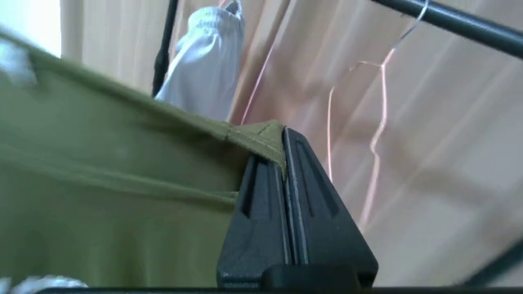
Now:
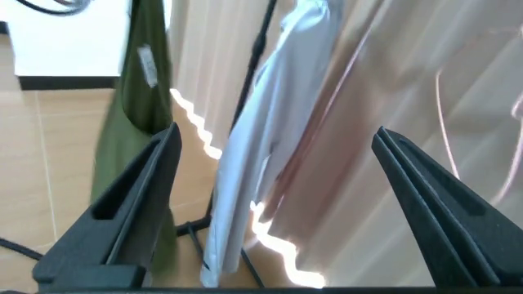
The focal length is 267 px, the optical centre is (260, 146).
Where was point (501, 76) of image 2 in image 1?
[383, 91]
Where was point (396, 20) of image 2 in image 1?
[295, 38]
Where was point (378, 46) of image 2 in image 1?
[282, 61]
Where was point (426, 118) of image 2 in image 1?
[330, 127]
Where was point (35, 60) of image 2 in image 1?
out of view
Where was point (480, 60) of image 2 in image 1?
[366, 76]
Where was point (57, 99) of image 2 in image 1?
out of view
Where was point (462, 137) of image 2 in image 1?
[360, 144]
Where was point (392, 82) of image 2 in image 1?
[298, 95]
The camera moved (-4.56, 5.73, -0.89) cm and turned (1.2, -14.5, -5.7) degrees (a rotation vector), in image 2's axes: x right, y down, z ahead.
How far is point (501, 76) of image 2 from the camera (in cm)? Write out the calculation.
Same point in image 1: (383, 91)
Lens distortion: small
With the camera's turn undone = (383, 91) rotated by (-1.2, 14.5, 5.7) degrees = (483, 106)
Disparity in y = 106 - 76 = 30 px
Pixels from centre = 106 - 146 = -40 px
Depth = (focal length · move down - pixels from centre · move ahead) / disparity = (267 · 5.73 - (-40) · (-0.89)) / 30 = (1529.91 - 35.6) / 30 = 1494.31 / 30 = 49.8 cm
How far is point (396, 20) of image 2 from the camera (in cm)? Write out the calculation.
Same point in image 1: (295, 38)
Lens distortion: small
With the camera's turn undone = (295, 38) rotated by (-1.2, 14.5, 5.7) degrees = (378, 45)
Disparity in y = 45 - 20 = 25 px
Pixels from centre = 45 - 146 = -101 px
Depth = (focal length · move down - pixels from centre · move ahead) / disparity = (267 · 5.73 - (-101) · (-0.89)) / 25 = (1529.91 - 89.89) / 25 = 1440.02 / 25 = 57.6 cm
